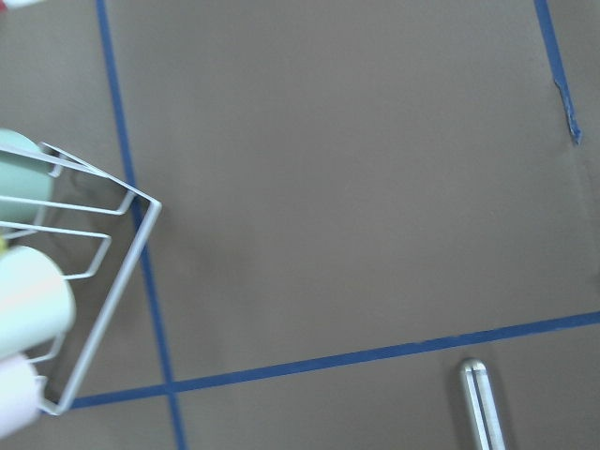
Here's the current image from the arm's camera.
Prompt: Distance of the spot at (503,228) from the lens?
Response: Approx. 37.9 centimeters

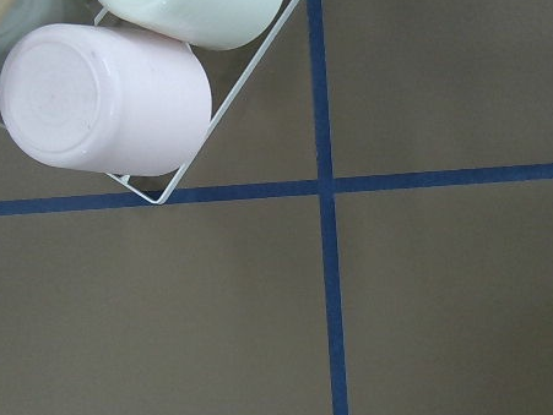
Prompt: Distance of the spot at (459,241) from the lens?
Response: Approx. 37.6 centimeters

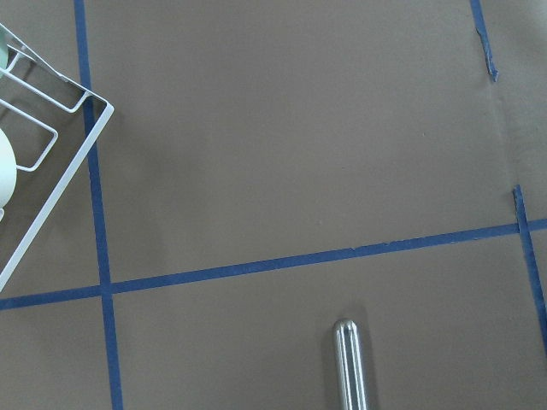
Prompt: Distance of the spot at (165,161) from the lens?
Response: Approx. 38.4 centimeters

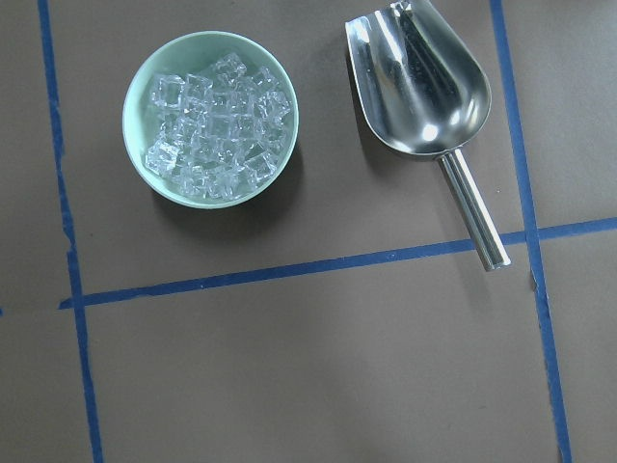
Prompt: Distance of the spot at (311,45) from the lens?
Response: Approx. 39.3 centimeters

